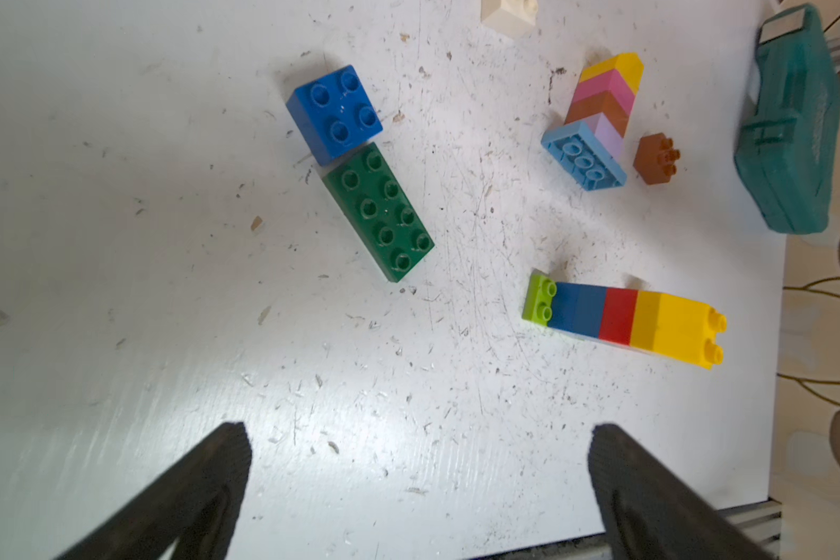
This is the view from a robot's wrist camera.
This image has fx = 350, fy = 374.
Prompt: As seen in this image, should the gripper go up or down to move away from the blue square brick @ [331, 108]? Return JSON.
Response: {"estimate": "down"}

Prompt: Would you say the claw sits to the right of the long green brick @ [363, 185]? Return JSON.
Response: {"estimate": true}

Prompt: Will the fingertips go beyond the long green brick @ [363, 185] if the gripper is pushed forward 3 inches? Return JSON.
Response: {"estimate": false}

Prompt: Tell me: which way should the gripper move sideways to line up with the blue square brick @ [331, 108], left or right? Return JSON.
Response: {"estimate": "left"}

